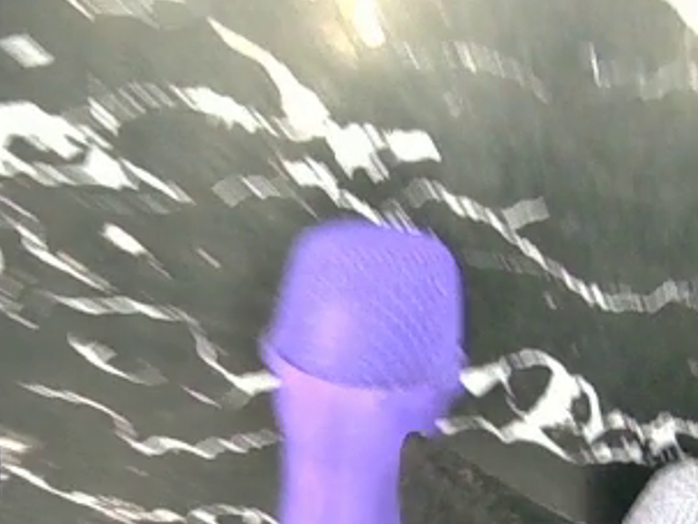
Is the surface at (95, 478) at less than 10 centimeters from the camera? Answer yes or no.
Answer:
No
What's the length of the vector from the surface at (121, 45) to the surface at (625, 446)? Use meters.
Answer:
About 0.177 meters
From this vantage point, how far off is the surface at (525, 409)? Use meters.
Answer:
About 0.259 meters
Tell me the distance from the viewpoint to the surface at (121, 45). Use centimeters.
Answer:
About 24.8 centimeters
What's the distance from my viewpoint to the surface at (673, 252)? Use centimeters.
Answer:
About 24.4 centimeters
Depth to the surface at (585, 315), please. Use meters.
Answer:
About 0.251 meters
